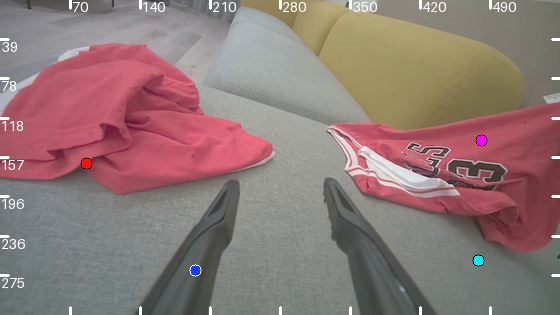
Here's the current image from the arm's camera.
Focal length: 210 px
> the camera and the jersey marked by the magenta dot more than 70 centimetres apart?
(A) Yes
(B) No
(B) No
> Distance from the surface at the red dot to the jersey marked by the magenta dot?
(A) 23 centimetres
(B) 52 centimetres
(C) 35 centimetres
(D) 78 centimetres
(B) 52 centimetres
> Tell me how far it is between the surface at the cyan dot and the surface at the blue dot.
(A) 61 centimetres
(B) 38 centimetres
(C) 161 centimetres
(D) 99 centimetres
(B) 38 centimetres
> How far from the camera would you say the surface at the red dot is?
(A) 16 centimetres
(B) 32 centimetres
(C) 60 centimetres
(A) 16 centimetres
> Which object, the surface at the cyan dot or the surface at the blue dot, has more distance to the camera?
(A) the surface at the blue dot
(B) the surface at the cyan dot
(B) the surface at the cyan dot
